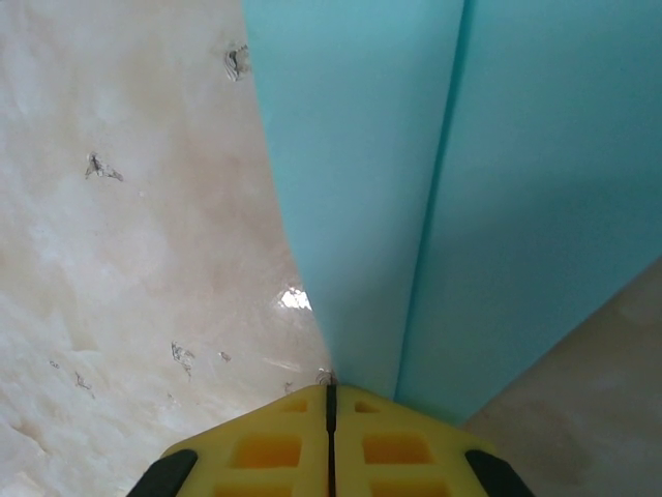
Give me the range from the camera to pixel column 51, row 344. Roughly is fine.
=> about 14 cm
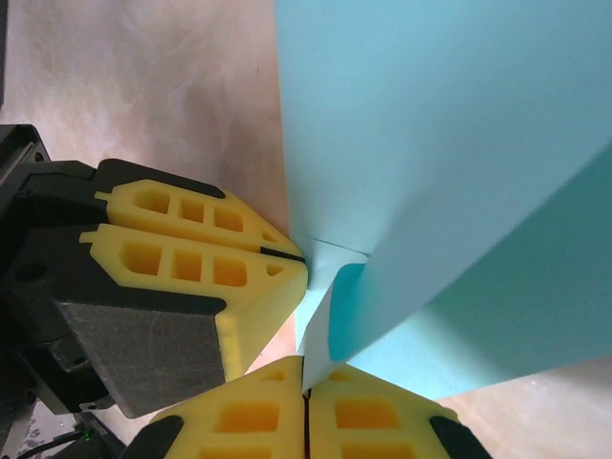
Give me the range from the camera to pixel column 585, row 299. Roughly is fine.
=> about 7 cm
